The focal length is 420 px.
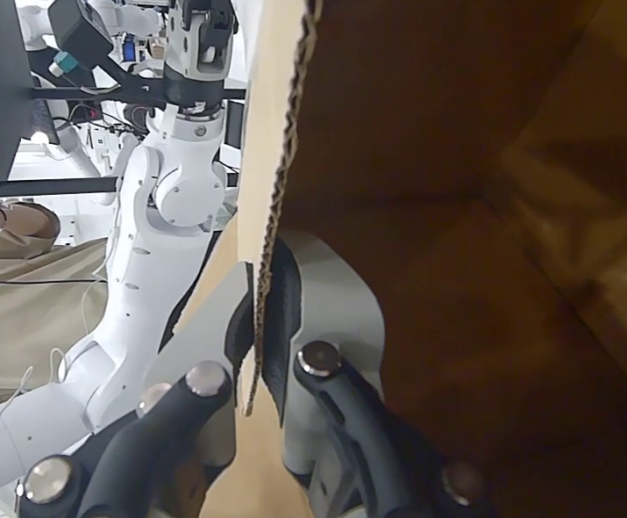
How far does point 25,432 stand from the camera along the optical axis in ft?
1.461

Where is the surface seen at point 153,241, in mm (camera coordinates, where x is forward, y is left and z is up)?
(445, 173, 15)

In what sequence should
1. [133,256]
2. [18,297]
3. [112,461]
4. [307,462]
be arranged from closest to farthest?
[112,461], [307,462], [133,256], [18,297]

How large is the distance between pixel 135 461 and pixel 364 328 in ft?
0.162

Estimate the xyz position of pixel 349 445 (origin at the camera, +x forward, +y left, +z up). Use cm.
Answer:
(7.1, -0.6, -3.1)

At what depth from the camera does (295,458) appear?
3.39 inches

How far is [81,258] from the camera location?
0.809 m

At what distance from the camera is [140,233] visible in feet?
1.429

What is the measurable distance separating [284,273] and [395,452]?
0.048m

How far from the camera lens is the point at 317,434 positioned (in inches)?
3.20

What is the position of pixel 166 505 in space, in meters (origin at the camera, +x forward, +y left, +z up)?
(0.066, 0.023, -0.039)

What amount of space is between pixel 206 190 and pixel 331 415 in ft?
1.291

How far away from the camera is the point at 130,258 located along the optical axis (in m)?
0.447

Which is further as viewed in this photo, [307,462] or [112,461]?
[307,462]

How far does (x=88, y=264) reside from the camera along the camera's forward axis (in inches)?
31.52

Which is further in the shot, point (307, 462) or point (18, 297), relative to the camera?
point (18, 297)

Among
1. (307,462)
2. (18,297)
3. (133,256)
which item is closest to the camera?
(307,462)

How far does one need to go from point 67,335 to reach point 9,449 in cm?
33.0

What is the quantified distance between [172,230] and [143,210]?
39 millimetres

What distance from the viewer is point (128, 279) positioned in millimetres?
459

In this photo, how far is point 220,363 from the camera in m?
0.085
